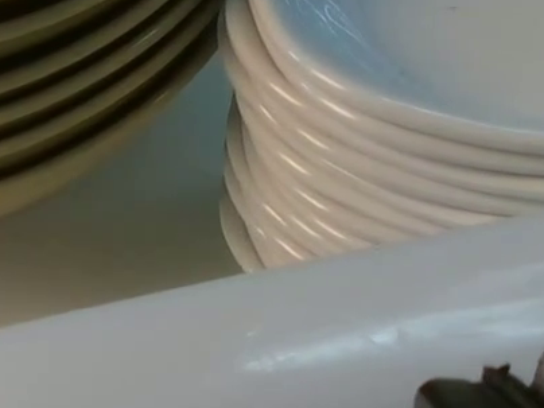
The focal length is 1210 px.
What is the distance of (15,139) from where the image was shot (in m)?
0.278

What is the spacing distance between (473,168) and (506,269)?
0.052 metres

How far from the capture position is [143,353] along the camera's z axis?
0.193 meters

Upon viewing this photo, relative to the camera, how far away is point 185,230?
388 mm

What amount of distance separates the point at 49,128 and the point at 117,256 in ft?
0.351

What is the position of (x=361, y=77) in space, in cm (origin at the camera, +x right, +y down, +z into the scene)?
(1.9, -2.7, 26.3)

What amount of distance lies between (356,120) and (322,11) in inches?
1.17

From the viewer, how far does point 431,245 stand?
8.24 inches

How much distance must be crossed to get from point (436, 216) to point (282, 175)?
4.1 centimetres

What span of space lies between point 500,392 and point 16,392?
96 mm

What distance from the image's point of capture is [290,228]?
0.976 ft

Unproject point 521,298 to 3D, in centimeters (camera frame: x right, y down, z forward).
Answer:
(3.9, 1.5, 20.5)

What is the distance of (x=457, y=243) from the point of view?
21.1 cm

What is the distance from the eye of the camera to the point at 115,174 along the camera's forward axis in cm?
40.4

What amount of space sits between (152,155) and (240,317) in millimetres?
218

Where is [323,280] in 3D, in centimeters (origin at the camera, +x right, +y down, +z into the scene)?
(0.8, 1.2, 20.2)

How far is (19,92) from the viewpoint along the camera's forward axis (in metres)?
0.273

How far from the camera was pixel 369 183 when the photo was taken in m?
0.270
